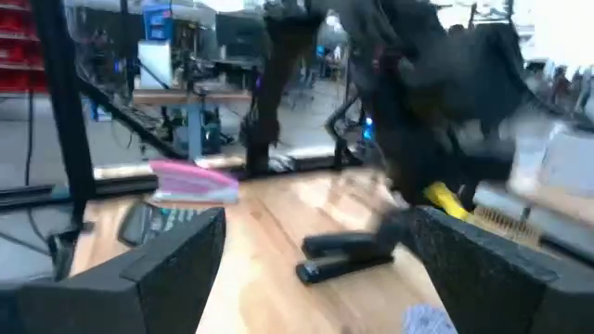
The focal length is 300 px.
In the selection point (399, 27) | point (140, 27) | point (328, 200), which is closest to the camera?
point (399, 27)

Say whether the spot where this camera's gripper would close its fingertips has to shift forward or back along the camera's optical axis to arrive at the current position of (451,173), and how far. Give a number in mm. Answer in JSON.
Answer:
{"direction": "forward", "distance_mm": 161}

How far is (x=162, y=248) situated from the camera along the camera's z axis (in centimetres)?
7.0

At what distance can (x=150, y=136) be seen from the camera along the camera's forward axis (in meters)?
0.569

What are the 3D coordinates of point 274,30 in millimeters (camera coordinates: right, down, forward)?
(-38, -221, 482)

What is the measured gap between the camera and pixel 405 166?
27.5 centimetres

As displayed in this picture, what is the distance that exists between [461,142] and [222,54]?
3319 mm

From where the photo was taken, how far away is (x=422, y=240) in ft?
0.328

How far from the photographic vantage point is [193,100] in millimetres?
1899

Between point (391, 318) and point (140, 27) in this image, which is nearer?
point (391, 318)

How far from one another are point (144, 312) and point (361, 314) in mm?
351

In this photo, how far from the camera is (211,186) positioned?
0.580m

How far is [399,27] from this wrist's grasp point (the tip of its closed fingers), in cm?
18.0

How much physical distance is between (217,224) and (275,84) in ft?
1.665

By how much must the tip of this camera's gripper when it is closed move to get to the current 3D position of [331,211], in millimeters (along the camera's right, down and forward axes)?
(57, 69, 488)

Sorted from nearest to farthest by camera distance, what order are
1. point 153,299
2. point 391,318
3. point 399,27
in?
point 153,299, point 399,27, point 391,318

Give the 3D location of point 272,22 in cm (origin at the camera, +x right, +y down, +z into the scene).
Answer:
(-4.0, -23.0, 47.5)

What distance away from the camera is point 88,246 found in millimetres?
443

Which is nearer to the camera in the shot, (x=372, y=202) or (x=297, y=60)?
(x=297, y=60)

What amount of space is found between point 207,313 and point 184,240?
319 mm

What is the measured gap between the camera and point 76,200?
1.758 feet

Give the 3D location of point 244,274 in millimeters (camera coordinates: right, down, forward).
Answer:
(-73, 146, 413)

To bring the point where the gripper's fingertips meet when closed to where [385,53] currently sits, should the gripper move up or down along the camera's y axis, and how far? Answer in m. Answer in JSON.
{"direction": "up", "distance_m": 0.108}

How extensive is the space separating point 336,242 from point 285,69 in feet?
1.035

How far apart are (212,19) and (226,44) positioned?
312 mm

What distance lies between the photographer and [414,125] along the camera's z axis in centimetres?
26.2

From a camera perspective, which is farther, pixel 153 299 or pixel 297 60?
pixel 297 60
